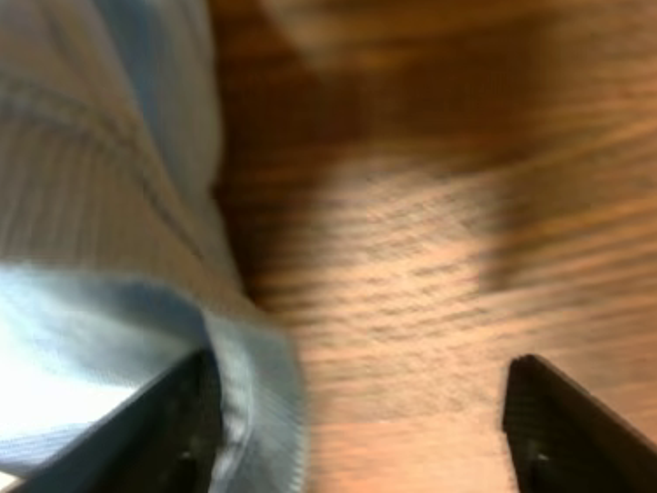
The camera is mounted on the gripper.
Q: How far do I need to slide sideways to line up with the cloth located at (14,144)? Answer in meters. Positive means right.
A: -0.052
Q: Give the along-axis distance from the fingertip plane to the cloth located at (14,144). Answer in meters.
A: 0.007
Q: Which way in the onboard image, up or down, gets the tool pointing at the cloth located at (14,144)?
A: up
